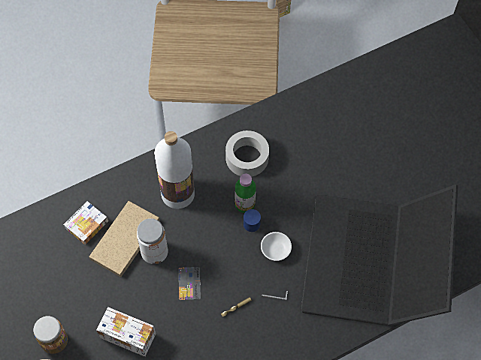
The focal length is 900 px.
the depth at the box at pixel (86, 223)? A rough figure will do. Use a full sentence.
The box at pixel (86, 223) is at a depth of 232 cm.

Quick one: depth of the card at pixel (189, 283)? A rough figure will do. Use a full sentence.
The card at pixel (189, 283) is at a depth of 227 cm.

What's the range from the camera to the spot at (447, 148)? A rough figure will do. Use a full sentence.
As far as I can tell, the spot at (447, 148) is 245 cm from the camera.

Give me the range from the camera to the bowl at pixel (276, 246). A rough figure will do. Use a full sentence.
The bowl at pixel (276, 246) has a depth from the camera of 232 cm.

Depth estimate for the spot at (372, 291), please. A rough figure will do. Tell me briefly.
The spot at (372, 291) is at a depth of 225 cm.

